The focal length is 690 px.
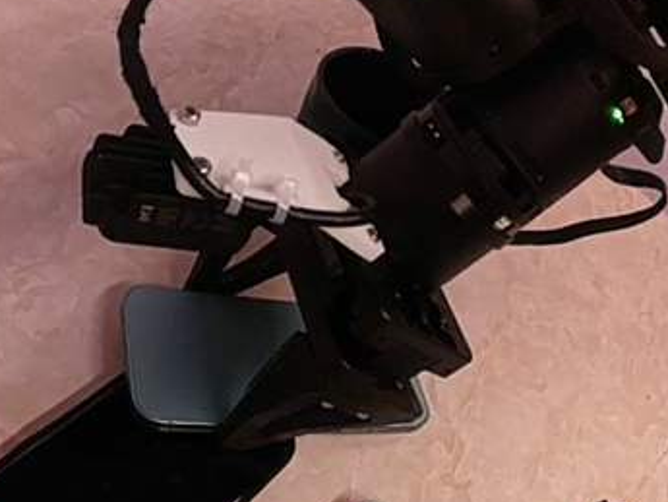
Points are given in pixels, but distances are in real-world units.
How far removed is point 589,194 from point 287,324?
33.9cm

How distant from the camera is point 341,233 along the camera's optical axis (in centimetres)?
22.1

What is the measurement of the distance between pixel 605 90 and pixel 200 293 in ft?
0.64

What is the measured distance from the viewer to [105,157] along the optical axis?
19.2 centimetres

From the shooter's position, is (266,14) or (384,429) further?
(266,14)

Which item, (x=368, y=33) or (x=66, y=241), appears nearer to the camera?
(x=66, y=241)

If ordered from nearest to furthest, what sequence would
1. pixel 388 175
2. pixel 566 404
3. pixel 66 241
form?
pixel 388 175
pixel 66 241
pixel 566 404

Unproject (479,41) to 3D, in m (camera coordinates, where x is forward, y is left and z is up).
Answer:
(0.190, -0.043, 0.060)

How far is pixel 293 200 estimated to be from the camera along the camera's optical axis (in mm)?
205

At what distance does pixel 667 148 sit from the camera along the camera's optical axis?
641 millimetres

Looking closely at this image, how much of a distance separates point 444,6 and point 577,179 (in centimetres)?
7.9

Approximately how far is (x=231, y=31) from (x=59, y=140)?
184 millimetres

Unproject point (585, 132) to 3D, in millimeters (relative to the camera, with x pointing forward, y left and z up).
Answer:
(210, -82, 37)

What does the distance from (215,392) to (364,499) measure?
8.6cm

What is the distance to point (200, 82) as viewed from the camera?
0.44 meters

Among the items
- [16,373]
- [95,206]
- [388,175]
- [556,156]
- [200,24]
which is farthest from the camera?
[200,24]

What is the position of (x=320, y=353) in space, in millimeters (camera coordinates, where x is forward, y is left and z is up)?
(223, 4, -34)

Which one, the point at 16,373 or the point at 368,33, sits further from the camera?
the point at 368,33

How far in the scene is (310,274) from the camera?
22.8 centimetres

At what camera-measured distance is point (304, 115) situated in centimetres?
35.2

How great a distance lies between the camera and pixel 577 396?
394mm

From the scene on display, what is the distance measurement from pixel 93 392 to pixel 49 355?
26 millimetres

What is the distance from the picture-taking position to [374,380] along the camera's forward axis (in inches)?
9.08
